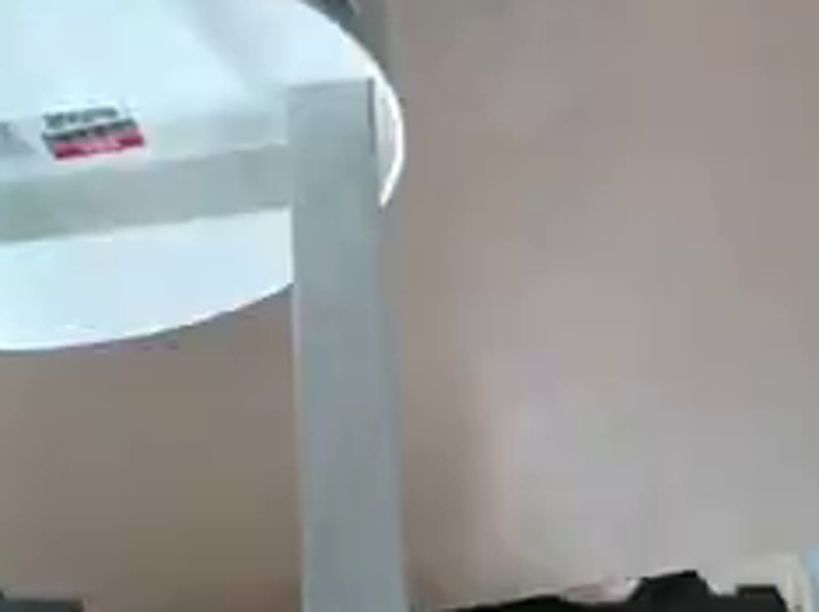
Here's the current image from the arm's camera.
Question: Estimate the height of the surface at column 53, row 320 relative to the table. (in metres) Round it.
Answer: Its height is 0.04m.

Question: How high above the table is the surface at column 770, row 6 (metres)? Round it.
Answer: It's 0.00m up.

